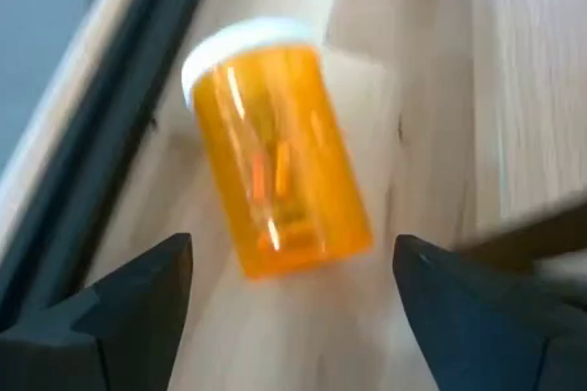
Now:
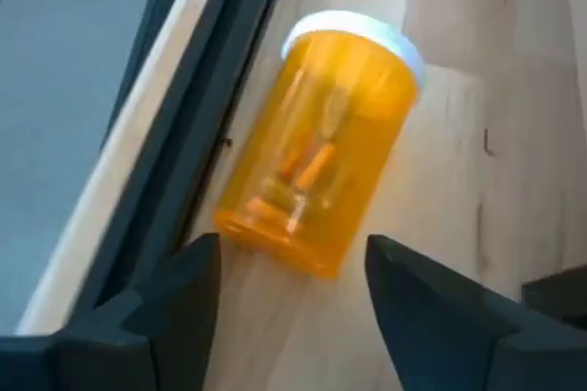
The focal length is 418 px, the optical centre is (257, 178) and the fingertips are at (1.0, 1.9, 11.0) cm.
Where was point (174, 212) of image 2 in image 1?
[91, 200]
